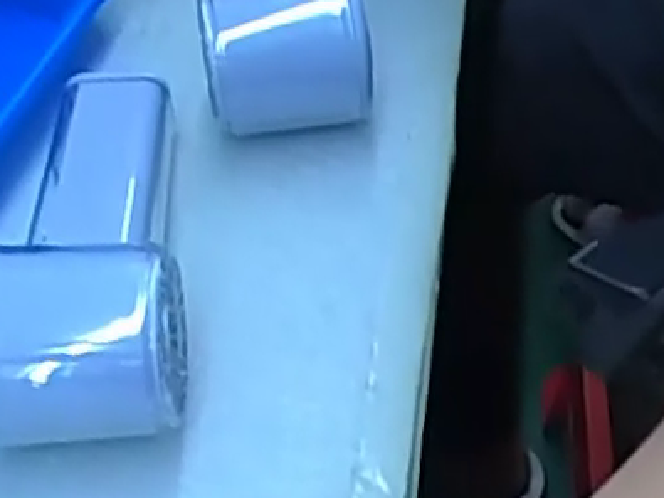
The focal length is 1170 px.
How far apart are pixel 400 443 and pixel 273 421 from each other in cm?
4.0

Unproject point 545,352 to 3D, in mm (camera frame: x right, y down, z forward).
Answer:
(201, 97, 1105)

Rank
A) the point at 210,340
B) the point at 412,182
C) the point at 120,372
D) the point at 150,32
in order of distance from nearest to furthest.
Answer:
the point at 120,372 < the point at 210,340 < the point at 412,182 < the point at 150,32

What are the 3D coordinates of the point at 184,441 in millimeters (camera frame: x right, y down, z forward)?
(-45, 58, 356)

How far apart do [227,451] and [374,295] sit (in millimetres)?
73

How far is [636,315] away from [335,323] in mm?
121

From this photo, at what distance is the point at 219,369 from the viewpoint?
374mm

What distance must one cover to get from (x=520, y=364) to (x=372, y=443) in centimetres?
77.0

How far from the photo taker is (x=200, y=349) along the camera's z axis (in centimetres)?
38.0

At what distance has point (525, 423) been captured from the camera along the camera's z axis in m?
1.14

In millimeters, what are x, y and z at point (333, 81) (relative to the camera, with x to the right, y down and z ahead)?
(1, -61, 425)

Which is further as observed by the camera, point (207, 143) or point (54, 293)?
point (207, 143)

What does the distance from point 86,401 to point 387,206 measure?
0.445 ft

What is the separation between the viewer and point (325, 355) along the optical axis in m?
0.38

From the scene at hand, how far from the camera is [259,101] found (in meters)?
0.43

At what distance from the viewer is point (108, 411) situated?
341 mm

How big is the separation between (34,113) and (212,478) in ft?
0.53

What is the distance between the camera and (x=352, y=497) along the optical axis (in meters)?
0.35

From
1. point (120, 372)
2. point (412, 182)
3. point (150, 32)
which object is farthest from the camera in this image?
point (150, 32)

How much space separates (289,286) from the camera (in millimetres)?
395

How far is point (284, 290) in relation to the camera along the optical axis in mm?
395

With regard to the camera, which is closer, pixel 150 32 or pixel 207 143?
pixel 207 143

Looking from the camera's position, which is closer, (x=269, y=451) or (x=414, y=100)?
(x=269, y=451)
